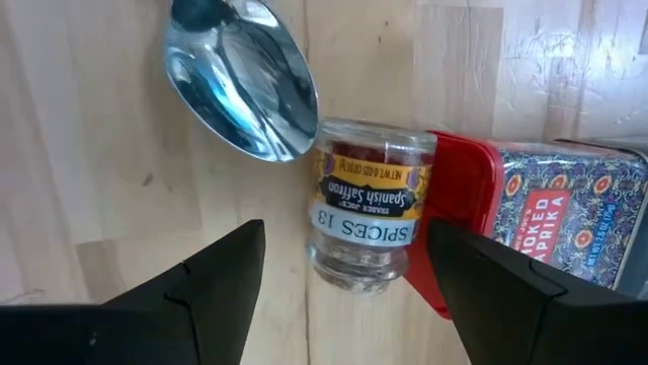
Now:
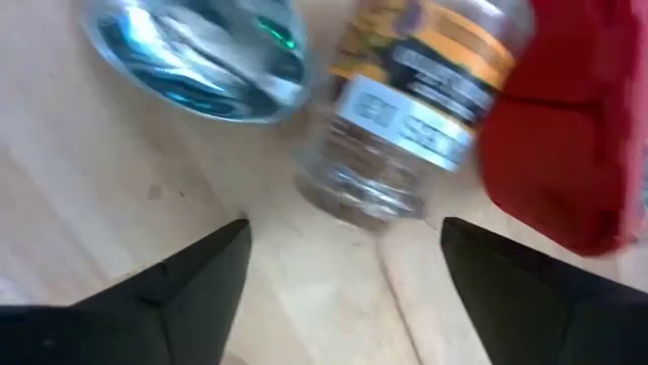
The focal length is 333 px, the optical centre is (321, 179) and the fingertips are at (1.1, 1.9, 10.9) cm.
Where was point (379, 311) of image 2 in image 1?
[291, 328]
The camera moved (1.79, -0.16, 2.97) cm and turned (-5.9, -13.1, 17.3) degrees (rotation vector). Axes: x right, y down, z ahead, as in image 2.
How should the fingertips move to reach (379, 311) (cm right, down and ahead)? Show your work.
Match in image 1: (291, 328)
Lens distortion: small
With the camera's turn undone = (291, 328) rotated by (5.9, 13.1, -17.3) degrees = (406, 282)
Parallax in y = 282 − 311 = -29 px
Pixels from centre = 282 − 179 = 103 px
Depth = (focal length × move down − pixels from centre × move ahead) / parallax = (333 × (-0.16) − 103 × 2.97) / (-29) = (-53.28 − 305.91) / (-29) = -359.19 / (-29) = 12.4 cm
Right of the camera = (x − centre x) × depth / focal length = (379 − 321) × 12.4 / 333 = 2.2 cm
Down from the camera = (y − centre y) × depth / focal length = (311 − 179) × 12.4 / 333 = 4.9 cm
From the fingertips = (right, down, depth) − fingertips = (2.2, 4.9, 12.4) − (1.1, 1.9, 10.9) = (1.1, 3.0, 1.5) cm
Between the fingers? no
